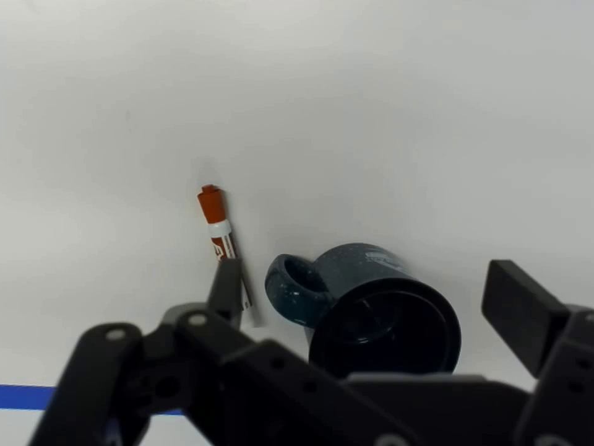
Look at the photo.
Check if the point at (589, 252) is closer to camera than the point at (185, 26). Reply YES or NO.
NO
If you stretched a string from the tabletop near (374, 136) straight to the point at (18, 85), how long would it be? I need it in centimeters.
around 25.3 centimetres
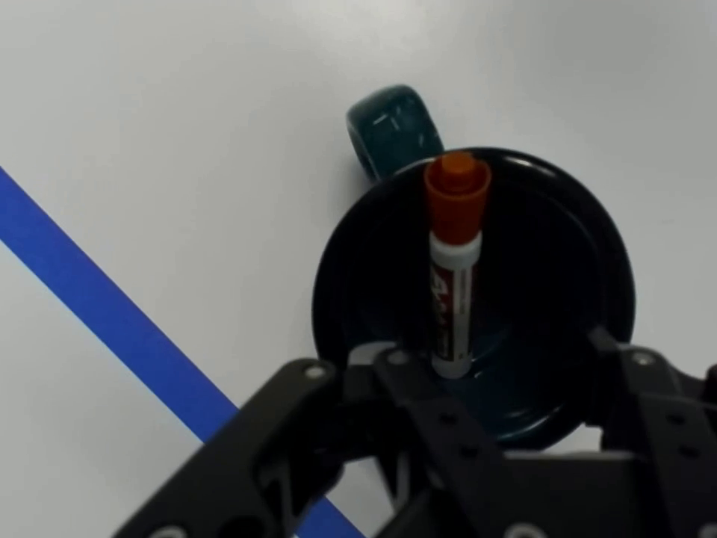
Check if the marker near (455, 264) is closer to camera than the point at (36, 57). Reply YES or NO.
YES
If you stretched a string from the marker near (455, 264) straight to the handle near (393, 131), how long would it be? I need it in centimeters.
around 4.9 centimetres
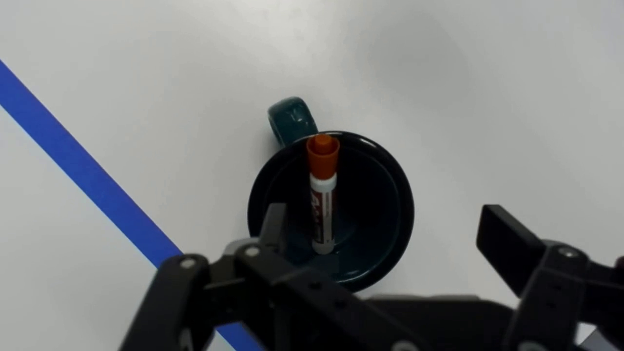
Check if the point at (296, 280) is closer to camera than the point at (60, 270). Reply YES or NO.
YES
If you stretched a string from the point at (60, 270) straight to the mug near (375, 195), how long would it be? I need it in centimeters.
around 25.7 centimetres
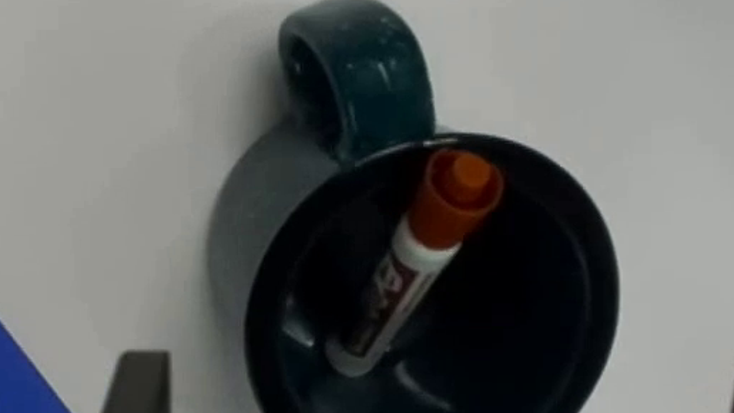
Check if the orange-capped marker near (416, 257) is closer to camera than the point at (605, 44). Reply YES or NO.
YES
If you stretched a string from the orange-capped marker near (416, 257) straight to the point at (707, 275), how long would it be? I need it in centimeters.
around 17.1 centimetres
